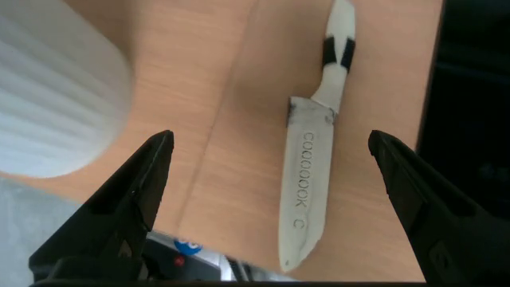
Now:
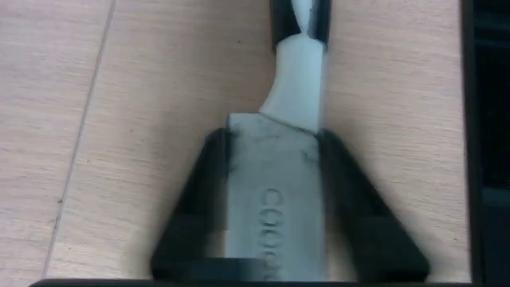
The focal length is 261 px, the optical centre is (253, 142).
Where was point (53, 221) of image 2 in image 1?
[208, 135]
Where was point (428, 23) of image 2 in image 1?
[411, 65]
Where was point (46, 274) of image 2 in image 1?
[204, 157]
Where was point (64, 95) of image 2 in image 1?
[217, 78]
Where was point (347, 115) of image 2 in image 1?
[356, 107]
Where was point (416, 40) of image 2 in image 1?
[403, 73]
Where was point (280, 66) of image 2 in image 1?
[325, 78]
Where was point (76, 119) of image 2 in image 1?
[221, 91]
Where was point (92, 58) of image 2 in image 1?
[231, 62]
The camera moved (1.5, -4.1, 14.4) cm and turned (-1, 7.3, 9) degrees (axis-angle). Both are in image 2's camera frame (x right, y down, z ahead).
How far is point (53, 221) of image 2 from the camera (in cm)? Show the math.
Same point in image 1: (208, 135)
Lens distortion: small
Without the rotation = (208, 135) rotated by (1, -7.3, -9) degrees = (172, 140)
Shift in x = 172 - 53 = 119 px
Pixels from centre = 172 - 253 = -81 px
Depth = (focal length × move right - pixels from centre × move ahead) / shift = (261 × 1.5 - (-81) × 14.4) / 119 = (391.5 - (-1166.4)) / 119 = 1557.9 / 119 = 13.1 cm
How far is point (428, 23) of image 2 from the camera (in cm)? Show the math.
Same point in image 1: (411, 65)
Lens distortion: small
Without the rotation = (411, 65) rotated by (1, -7.3, -9) degrees = (356, 45)
Shift in x = 356 - 428 = -72 px
Pixels from centre = 356 - 253 = 103 px
Depth = (focal length × move right - pixels from centre × move ahead) / shift = (261 × 1.5 - 103 × 14.4) / (-72) = (391.5 - 1483.2) / (-72) = -1091.7 / (-72) = 15.2 cm
